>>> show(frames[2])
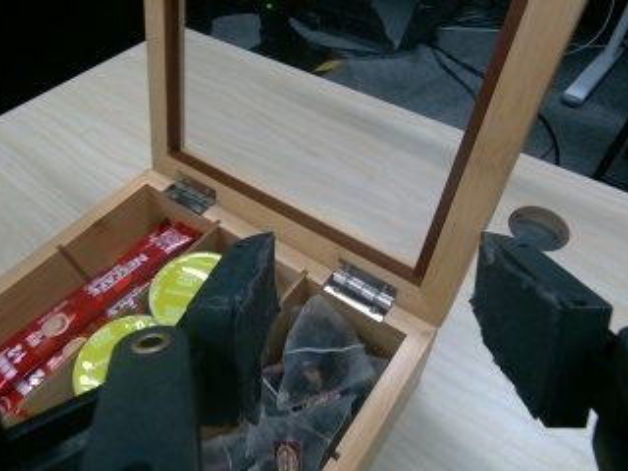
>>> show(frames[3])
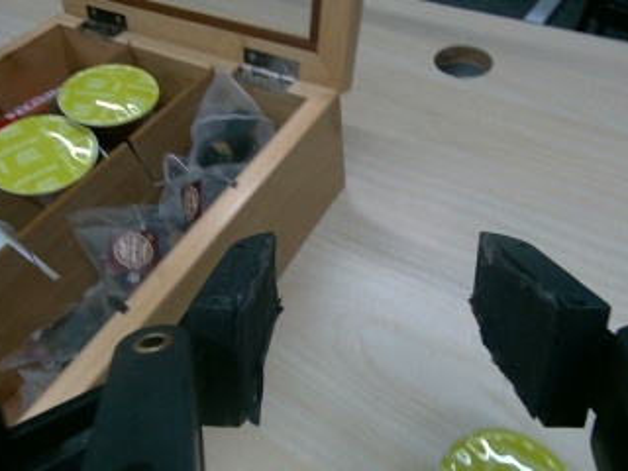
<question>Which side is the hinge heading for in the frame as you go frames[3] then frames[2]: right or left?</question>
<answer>right</answer>
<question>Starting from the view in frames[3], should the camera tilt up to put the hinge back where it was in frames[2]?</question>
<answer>yes</answer>
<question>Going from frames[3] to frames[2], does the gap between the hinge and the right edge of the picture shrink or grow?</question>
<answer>shrink</answer>
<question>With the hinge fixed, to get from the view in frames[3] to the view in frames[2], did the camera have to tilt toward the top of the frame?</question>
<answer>yes</answer>
